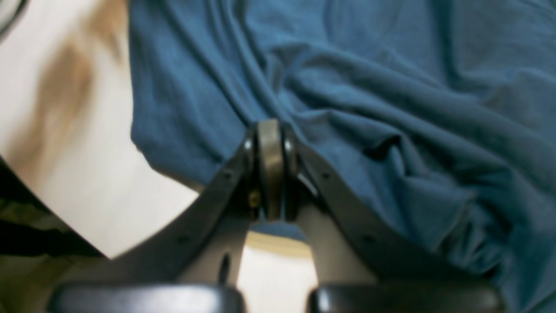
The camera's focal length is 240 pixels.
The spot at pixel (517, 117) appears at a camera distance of 7.8 in.
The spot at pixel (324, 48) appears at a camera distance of 9.3 in.
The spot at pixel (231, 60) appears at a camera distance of 9.9 in.
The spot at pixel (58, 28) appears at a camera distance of 11.5 in.
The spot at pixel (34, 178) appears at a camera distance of 9.8 in.
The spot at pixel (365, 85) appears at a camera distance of 8.8 in.
